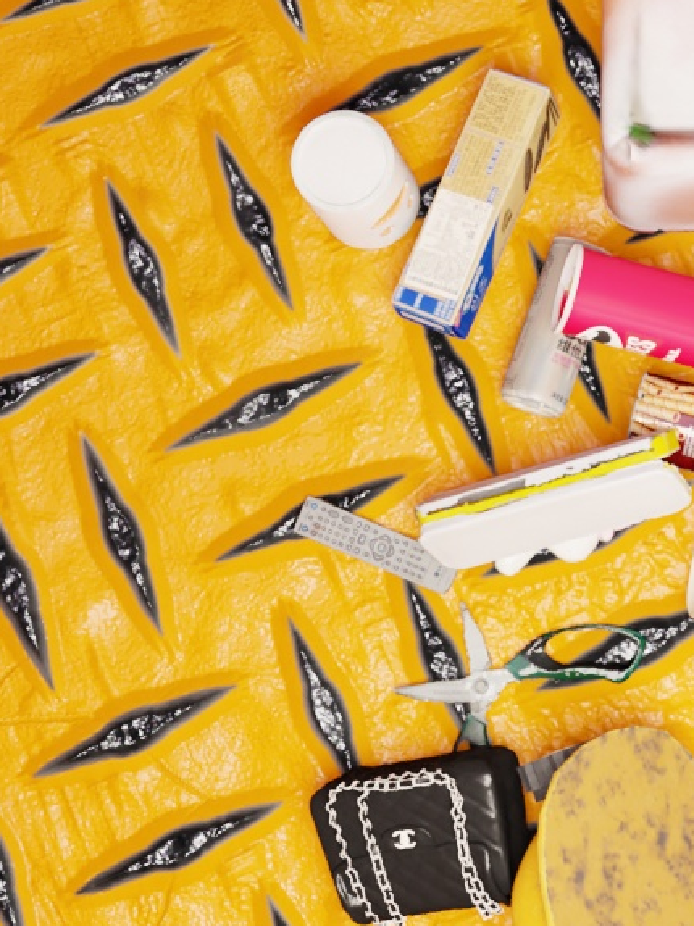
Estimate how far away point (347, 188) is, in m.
1.123
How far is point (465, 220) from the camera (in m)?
1.153
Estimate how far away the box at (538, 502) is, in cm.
110.8
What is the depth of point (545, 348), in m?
1.139
